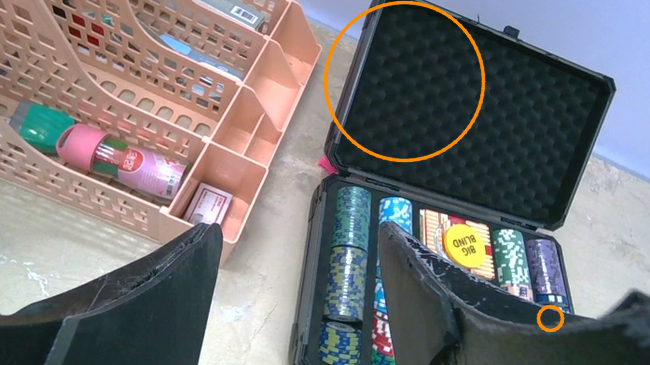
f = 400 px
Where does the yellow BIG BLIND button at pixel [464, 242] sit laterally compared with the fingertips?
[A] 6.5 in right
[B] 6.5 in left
A
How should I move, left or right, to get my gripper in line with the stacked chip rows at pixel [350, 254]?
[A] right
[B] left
A
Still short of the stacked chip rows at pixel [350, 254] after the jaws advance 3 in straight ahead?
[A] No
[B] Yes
B
